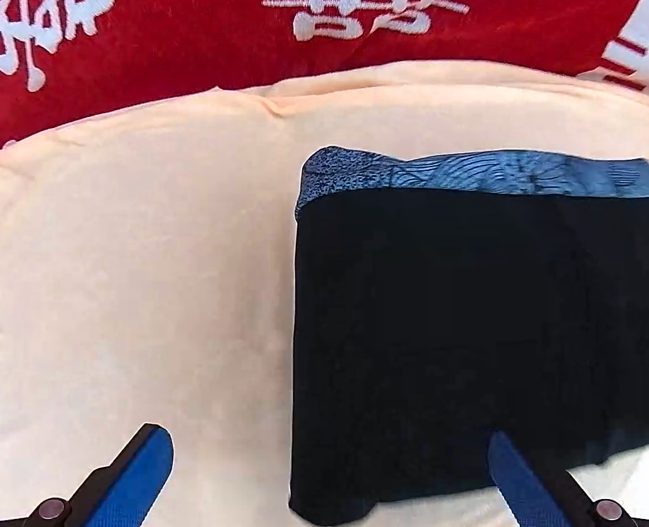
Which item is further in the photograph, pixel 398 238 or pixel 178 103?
pixel 178 103

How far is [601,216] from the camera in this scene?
191 millimetres

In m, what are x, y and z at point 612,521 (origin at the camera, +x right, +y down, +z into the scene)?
(0.066, 0.055, 0.053)

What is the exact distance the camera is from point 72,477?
0.224m

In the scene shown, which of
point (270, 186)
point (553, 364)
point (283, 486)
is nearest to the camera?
point (553, 364)

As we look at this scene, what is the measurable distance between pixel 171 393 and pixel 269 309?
96 millimetres

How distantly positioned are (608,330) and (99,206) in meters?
0.403

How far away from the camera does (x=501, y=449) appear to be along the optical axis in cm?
9.8

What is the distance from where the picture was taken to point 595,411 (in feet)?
0.506

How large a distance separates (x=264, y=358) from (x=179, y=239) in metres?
0.122

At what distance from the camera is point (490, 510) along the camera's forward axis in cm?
21.1

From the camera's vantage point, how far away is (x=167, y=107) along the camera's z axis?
14.01 inches

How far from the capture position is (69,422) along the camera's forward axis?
0.241 metres

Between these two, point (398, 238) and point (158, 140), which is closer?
point (398, 238)

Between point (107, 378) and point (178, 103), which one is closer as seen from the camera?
point (107, 378)

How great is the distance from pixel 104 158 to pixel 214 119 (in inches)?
4.70

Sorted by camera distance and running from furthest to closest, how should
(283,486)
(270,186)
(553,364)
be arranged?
(270,186) → (283,486) → (553,364)

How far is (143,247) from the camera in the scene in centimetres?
29.6

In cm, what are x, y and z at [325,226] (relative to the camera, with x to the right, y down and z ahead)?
(0.1, -2.0, 20.5)

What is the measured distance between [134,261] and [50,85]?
258mm

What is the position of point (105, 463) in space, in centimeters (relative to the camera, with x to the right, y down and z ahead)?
(-17.2, 14.8, 23.1)

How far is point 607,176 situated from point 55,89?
52.2 cm

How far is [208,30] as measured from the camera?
12.33 inches
